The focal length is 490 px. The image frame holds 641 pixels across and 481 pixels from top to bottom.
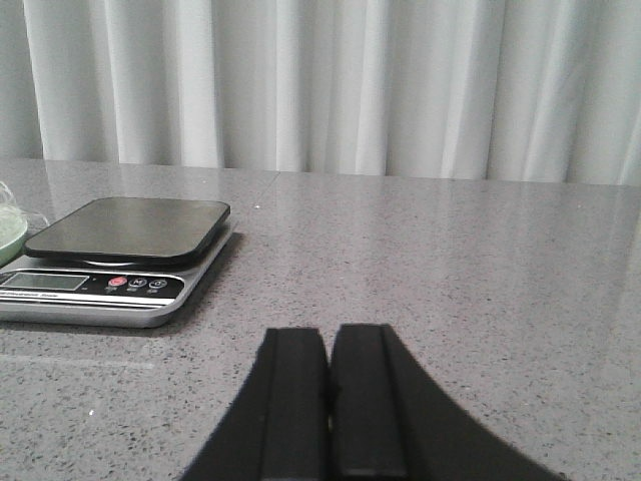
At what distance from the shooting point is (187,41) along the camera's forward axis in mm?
760

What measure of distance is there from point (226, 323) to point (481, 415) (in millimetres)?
173

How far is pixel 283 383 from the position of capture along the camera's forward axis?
0.335 feet

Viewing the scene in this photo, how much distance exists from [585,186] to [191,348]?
0.671 metres

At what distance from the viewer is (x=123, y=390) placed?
0.903 ft

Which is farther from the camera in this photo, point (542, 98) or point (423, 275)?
point (542, 98)

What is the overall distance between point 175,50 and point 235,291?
53.5 centimetres

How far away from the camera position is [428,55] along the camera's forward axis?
741 mm

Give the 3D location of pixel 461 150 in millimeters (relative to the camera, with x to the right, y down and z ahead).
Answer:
(224, -122, 770)

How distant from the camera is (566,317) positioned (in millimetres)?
370

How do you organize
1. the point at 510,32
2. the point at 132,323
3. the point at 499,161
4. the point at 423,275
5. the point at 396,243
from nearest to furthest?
1. the point at 132,323
2. the point at 423,275
3. the point at 396,243
4. the point at 510,32
5. the point at 499,161

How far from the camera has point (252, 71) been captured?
30.88 inches

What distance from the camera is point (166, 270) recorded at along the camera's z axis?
370 mm

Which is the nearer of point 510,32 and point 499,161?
point 510,32

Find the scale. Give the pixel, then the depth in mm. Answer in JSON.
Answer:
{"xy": [111, 260], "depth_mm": 367}

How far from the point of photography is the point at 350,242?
0.505 m

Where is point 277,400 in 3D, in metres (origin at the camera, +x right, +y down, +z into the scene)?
(-0.008, 0.033, 0.096)

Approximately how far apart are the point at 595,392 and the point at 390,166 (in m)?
0.551
